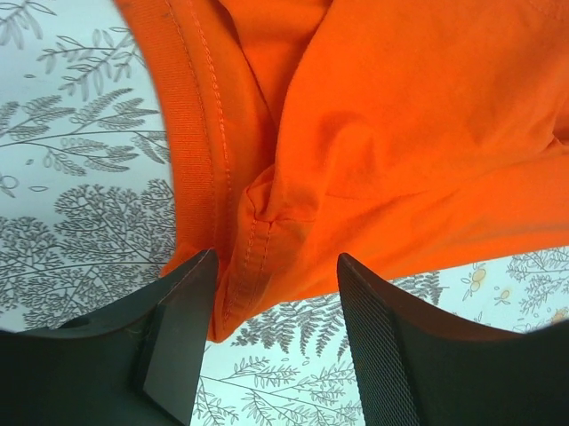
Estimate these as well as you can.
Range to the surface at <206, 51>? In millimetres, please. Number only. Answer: 150
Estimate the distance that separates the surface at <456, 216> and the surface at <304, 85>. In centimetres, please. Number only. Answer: 13.3
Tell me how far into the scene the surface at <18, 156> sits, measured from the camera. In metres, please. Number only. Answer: 0.145
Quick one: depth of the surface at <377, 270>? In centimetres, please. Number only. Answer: 21.8
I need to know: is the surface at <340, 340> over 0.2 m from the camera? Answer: Yes
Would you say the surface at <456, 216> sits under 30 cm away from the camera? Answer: Yes
